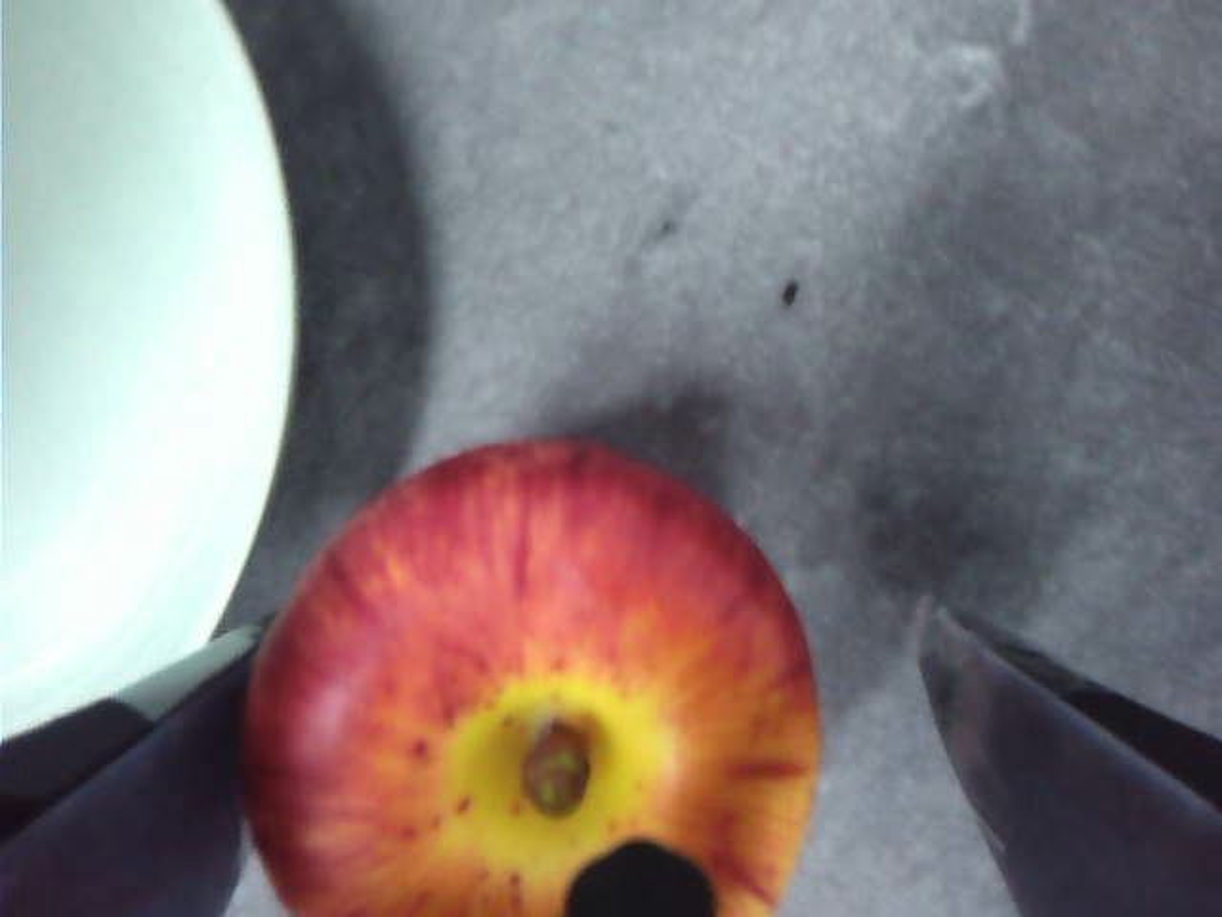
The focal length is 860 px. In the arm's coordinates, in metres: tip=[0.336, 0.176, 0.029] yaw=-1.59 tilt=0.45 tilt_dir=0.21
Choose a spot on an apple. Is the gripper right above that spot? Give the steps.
Apple: at (537, 669)
Where the gripper would land: (625, 622)
Offset right in the image ≈ -0.004 m
Offset up in the image ≈ 0.001 m
Image right, in the arm's axes = (cos(yaw), sin(yaw)) = (cos(-1.59), sin(-1.59)) = (-0.019, -1.000)
Image up, in the arm's axes = (-sin(yaw), cos(yaw)) = (1.000, -0.019)
Move = offset right × image right + offset up × image up = -0.004 × (-0.019, -1.000) + 0.001 × (1.000, -0.019) = (0.001, 0.004) m
New position = tip + move = (0.336, 0.176) + (0.001, 0.004) = (0.337, 0.180) m
Length of the move = √(0.001² + 0.004²) = 0.004 m
Lined up (within 0.02 m)? 0.004 < 0.02, so yes
